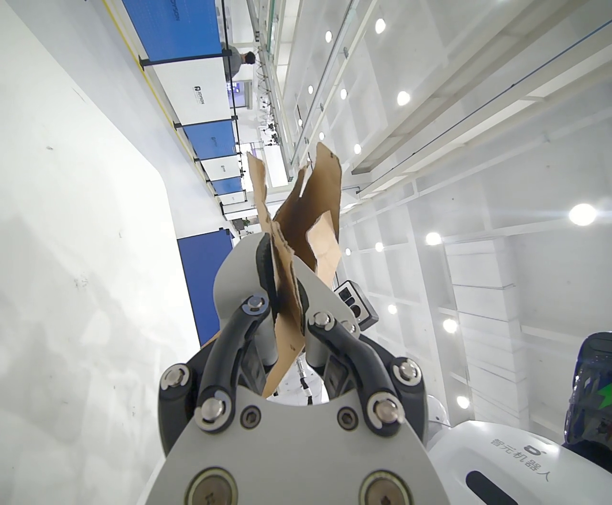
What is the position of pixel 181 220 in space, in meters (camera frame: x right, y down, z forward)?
(-1.621, -0.530, 3.156)

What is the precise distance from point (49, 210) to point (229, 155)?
18.210 feet

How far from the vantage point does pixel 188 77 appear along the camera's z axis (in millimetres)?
3041

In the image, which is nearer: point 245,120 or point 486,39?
point 486,39

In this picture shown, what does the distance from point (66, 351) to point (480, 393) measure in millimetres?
5247

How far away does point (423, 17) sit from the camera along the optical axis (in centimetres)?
282.2

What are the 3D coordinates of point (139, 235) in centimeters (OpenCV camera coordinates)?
(-31.8, -4.7, 45.0)

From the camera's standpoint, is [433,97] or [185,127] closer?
[433,97]

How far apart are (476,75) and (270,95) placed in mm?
4955

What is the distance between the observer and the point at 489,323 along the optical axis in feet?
10.89

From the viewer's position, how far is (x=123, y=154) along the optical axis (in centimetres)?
44.6

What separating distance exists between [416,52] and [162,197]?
427.2 cm

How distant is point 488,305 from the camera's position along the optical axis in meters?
3.28

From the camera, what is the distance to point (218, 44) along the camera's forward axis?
268.4 centimetres

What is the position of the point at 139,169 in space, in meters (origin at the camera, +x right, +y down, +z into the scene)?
(-0.365, -0.205, 0.509)

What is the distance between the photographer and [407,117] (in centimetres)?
348.0

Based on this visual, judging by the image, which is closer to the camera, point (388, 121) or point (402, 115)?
point (402, 115)

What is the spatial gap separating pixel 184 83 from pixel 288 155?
3.75 m

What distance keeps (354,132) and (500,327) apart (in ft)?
14.75

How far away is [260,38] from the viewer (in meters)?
5.50

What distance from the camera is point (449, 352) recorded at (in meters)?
4.17

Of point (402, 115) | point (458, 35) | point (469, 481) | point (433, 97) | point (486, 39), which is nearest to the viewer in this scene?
point (469, 481)

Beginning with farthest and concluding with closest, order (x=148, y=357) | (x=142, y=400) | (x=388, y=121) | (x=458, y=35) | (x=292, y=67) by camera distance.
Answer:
(x=292, y=67) → (x=388, y=121) → (x=458, y=35) → (x=148, y=357) → (x=142, y=400)
